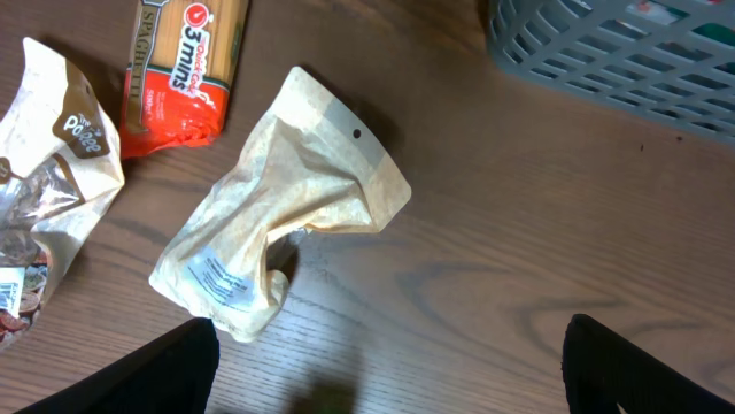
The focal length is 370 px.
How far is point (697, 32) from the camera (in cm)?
18.8
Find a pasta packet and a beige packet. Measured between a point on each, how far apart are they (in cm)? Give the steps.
Pasta packet: pixel (185, 51), depth ≈ 29.1 cm
Beige packet: pixel (315, 179), depth ≈ 29.1 cm
Difference across the image ≈ 14.4 cm
Depth difference = 29.1 - 29.1 = 0.0 cm
Total distance = sqrt(difference across the image^2 + depth difference^2) = sqrt(14.4^2 + 0.0^2) = 14.4 cm
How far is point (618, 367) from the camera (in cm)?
7.0
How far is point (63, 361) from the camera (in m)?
0.32
